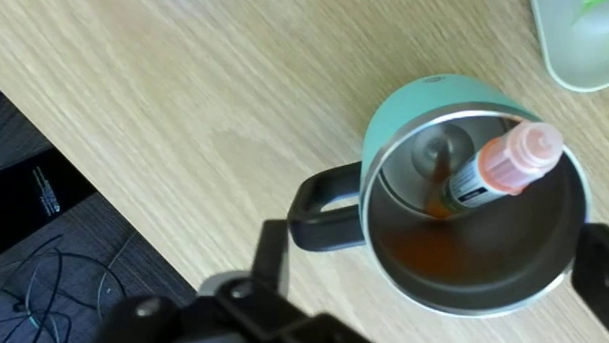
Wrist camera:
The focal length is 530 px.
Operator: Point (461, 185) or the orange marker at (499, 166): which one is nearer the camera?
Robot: the orange marker at (499, 166)
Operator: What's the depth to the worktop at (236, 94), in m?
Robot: 0.311 m
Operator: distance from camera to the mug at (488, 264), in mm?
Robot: 240 mm
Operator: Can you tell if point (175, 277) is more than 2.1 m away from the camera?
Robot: no
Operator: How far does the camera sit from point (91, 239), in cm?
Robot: 115.1 cm
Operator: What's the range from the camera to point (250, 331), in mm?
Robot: 103 mm
